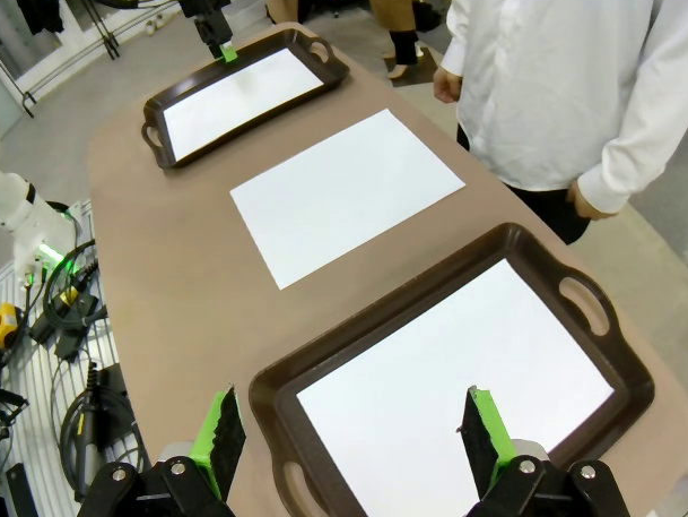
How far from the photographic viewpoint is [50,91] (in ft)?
10.57

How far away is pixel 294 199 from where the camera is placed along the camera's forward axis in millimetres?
594

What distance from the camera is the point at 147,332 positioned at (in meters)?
0.52

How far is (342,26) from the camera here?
8.220 ft

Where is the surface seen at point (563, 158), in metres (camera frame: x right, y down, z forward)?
(0.360, -0.167, 0.593)

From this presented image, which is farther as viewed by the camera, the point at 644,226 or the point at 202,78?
the point at 644,226

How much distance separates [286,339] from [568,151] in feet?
1.71

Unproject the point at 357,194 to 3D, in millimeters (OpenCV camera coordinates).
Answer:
(19, -92, 579)

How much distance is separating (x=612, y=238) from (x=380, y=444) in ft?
4.76

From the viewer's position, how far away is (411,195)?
561mm

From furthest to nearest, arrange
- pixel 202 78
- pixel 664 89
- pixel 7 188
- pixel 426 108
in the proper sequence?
pixel 426 108, pixel 202 78, pixel 7 188, pixel 664 89

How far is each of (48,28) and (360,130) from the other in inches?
150.53

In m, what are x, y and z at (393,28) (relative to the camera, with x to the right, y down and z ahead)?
(0.250, -1.179, 1.857)

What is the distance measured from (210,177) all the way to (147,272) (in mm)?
192

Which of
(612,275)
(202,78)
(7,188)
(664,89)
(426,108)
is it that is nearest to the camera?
(664,89)

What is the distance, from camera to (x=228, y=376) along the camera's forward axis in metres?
0.47

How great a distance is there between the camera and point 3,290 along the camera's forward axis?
816 mm

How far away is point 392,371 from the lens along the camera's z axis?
1.423 ft

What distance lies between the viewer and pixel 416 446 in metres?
0.39

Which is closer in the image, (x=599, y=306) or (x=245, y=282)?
(x=599, y=306)

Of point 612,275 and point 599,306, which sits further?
point 612,275

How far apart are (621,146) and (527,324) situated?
1.016 ft

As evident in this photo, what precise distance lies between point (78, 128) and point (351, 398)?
3226mm
